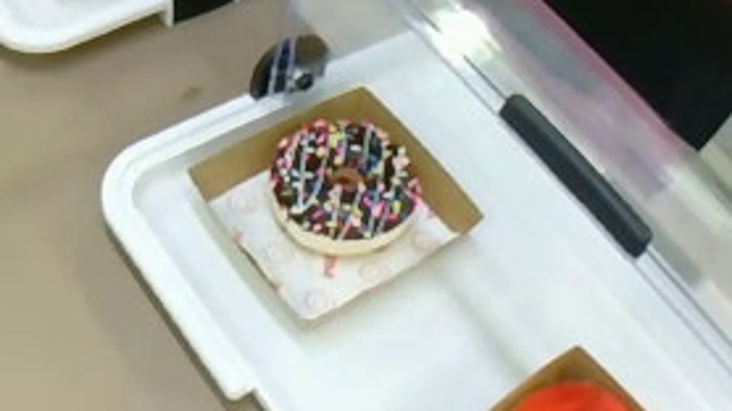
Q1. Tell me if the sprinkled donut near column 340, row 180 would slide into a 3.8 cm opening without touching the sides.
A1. No

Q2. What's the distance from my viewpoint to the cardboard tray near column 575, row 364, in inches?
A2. The camera is 22 in from the cardboard tray near column 575, row 364.

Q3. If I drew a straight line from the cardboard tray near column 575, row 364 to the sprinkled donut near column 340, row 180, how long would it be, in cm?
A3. About 18 cm, straight-line.

